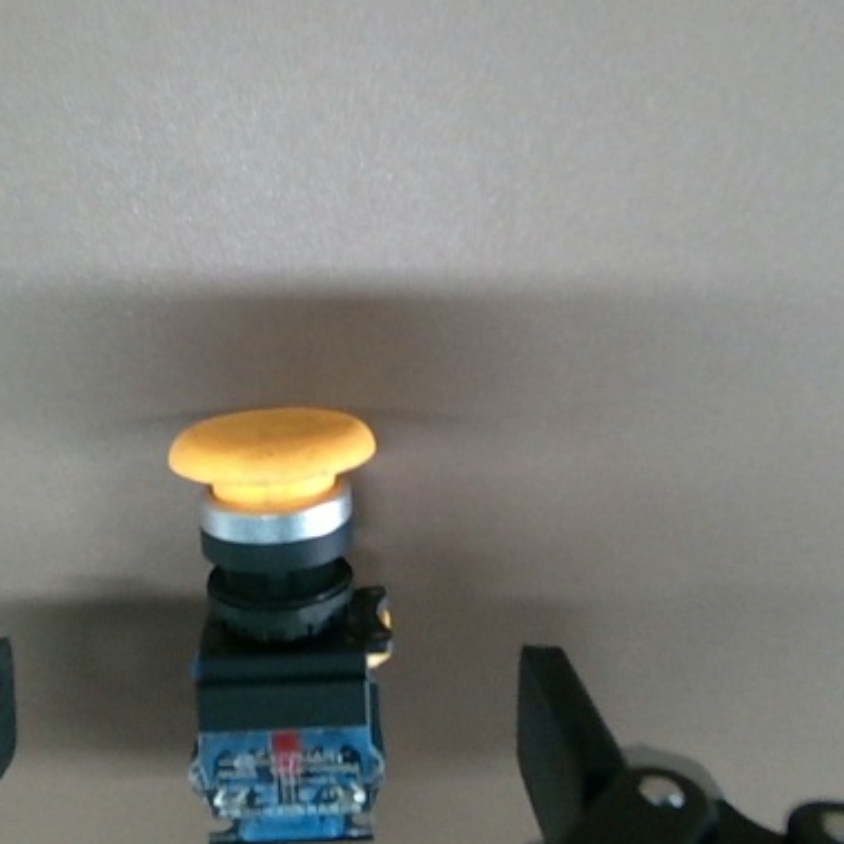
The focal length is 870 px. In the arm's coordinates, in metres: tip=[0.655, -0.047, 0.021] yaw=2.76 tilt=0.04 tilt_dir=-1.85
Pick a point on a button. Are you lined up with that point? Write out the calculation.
Button: pixel (275, 622)
Going straight down, the gripper lands at: (274, 666)
Offset right in the image ≈ 0.001 m
Offset up in the image ≈ 0.011 m
Image right, in the arm's axes = (cos(yaw), sin(yaw)) = (cos(2.76), sin(2.76)) = (-0.928, 0.372)
Image up, in the arm's axes = (-sin(yaw), cos(yaw)) = (-0.372, -0.928)
Move = offset right × image right + offset up × image up = 0.001 × (-0.928, 0.372) + 0.011 × (-0.372, -0.928) = (-0.005, -0.010) m
New position = tip + move = (0.655, -0.047) + (-0.005, -0.010) = (0.650, -0.057) m
Distance to move = √((-0.005)² + (-0.010)²) = 0.011 m
Lined up (within 0.02 m)? 0.011 < 0.02, so yes
